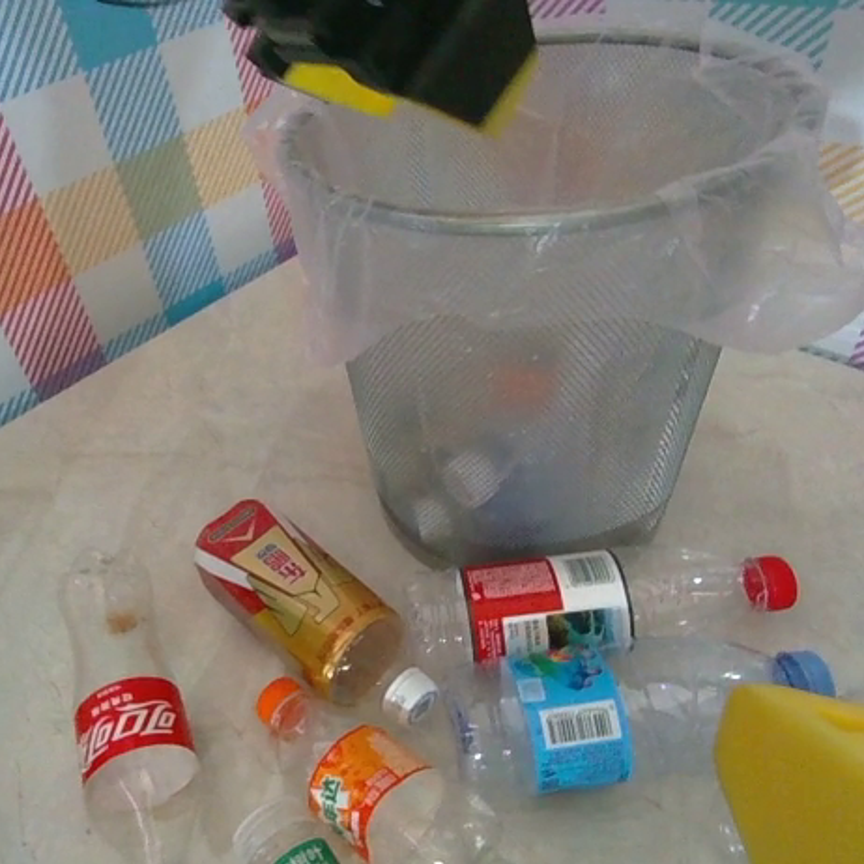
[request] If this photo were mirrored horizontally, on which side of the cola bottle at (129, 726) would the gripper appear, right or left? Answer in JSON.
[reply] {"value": "left"}
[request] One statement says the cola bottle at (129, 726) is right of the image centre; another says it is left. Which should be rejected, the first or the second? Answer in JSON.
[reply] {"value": "the first"}
